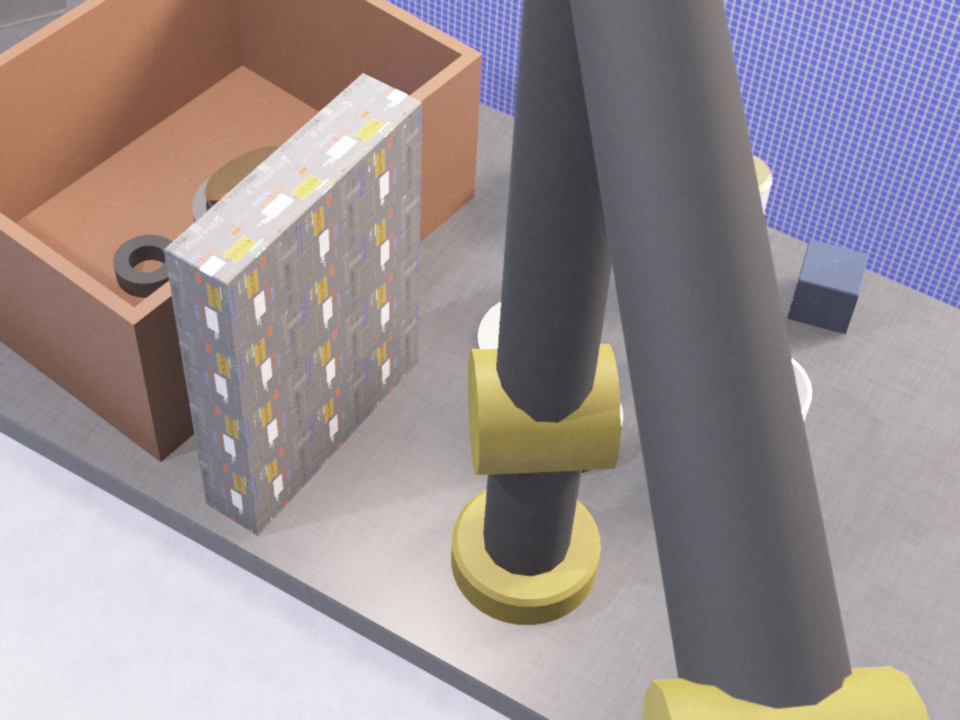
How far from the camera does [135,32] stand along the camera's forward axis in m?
1.42

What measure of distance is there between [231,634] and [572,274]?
139.9 cm

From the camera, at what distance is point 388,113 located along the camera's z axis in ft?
3.63

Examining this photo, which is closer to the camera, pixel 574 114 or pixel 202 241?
pixel 574 114

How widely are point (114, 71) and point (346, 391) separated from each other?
0.41m

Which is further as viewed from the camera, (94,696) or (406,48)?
(94,696)

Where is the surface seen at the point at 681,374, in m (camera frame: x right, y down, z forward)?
(0.078, 0.006, 0.614)

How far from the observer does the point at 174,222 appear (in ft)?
4.70

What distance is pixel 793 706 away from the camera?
0.57 m

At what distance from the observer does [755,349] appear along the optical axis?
0.62 metres

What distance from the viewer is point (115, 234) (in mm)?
1419

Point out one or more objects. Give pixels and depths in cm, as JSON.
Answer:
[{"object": "box", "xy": [301, 300], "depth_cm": 110.0}]

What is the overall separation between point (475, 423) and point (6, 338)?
0.48 metres

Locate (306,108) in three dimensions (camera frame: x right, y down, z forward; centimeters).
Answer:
(-16.9, -24.4, 153.5)

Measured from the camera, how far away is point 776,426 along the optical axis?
23.95 inches

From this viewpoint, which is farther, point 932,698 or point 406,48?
point 406,48

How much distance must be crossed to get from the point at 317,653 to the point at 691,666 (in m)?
1.64

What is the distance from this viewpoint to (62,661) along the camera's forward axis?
7.068 feet
